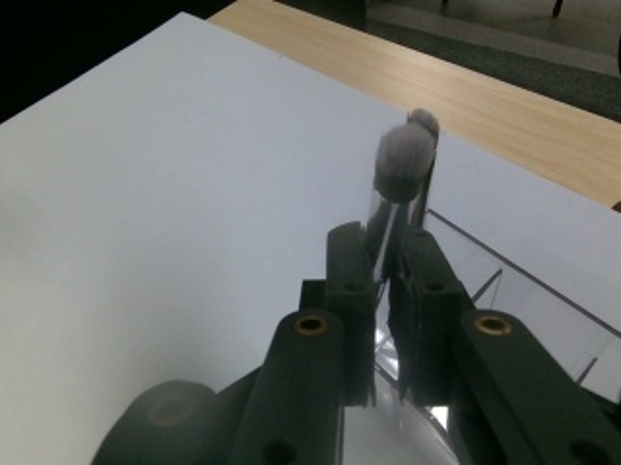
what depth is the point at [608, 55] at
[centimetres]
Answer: 128.5 centimetres
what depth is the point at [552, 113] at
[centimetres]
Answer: 34.3 centimetres
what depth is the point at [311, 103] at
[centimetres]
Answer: 37.9 centimetres
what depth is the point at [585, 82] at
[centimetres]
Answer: 125.0 centimetres
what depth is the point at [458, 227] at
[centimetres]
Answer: 27.5 centimetres
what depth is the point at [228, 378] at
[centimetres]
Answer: 25.2 centimetres
